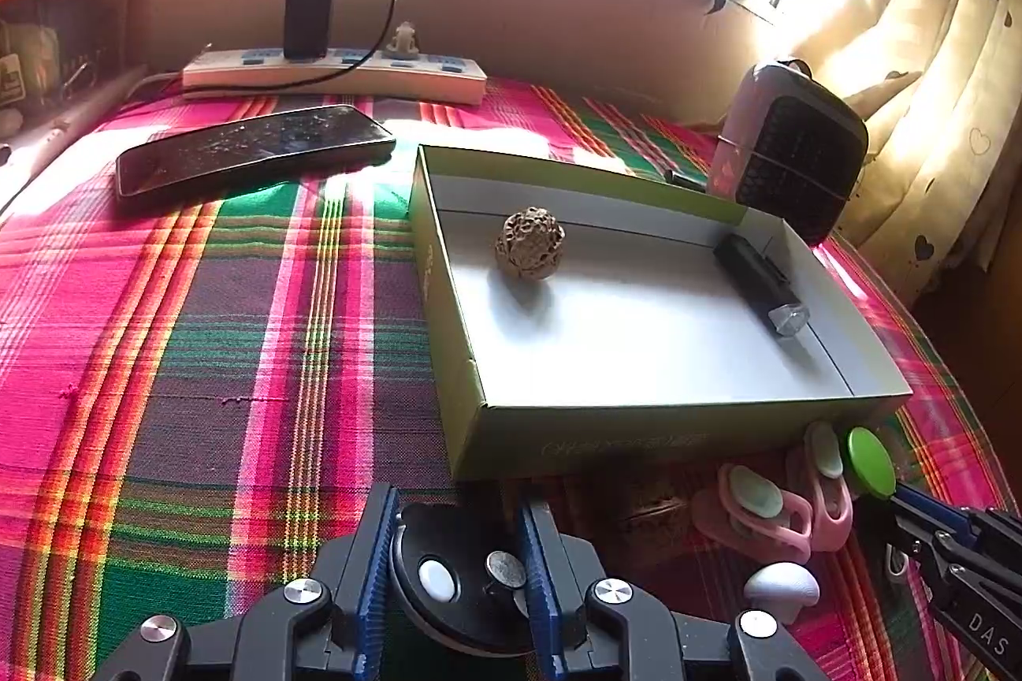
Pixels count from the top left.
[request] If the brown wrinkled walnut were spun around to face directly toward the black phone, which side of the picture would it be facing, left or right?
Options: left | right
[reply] left
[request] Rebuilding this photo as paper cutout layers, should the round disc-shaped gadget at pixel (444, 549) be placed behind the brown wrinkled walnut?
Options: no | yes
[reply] no
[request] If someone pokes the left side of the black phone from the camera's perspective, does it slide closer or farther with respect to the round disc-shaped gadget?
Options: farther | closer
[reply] closer
